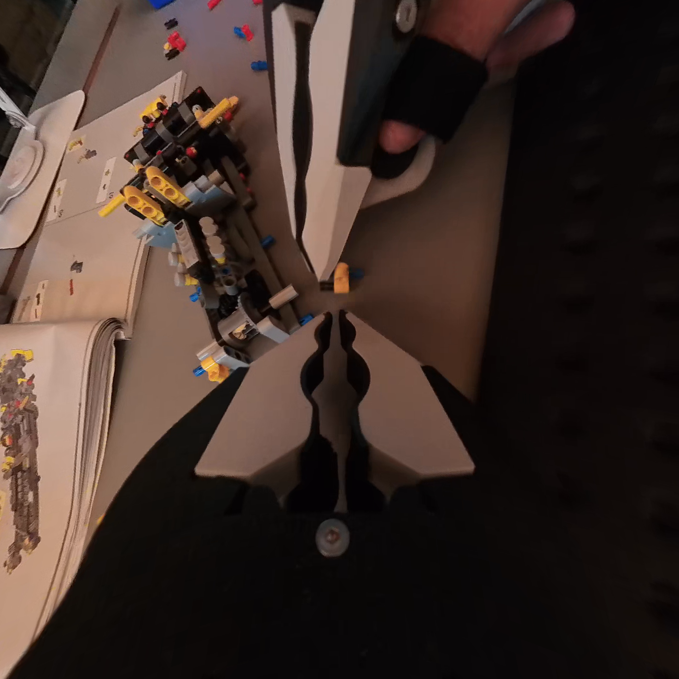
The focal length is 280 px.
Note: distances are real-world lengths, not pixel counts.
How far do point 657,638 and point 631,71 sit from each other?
193 millimetres

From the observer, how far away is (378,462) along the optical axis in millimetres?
69

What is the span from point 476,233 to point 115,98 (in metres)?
0.447

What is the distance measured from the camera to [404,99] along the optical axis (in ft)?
0.303

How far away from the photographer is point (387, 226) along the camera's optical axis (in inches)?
6.35

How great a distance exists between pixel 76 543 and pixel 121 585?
0.769ft

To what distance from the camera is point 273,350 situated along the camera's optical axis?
10.3 centimetres

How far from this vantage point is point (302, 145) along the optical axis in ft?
0.409

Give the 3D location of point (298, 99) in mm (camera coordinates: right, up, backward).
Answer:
(-16, 95, -113)

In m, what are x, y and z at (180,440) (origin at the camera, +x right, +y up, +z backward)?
(-0.040, -0.025, -0.071)

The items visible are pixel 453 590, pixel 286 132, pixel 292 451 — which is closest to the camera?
pixel 453 590

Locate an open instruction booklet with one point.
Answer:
(47,441)

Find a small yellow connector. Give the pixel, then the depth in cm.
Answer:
(341,277), 15.2 cm

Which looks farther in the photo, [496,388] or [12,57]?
[12,57]

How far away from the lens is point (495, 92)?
0.505 ft

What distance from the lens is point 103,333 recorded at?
209mm

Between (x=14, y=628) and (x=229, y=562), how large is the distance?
307 millimetres

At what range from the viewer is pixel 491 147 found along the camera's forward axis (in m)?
0.148

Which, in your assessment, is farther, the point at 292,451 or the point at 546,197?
the point at 546,197
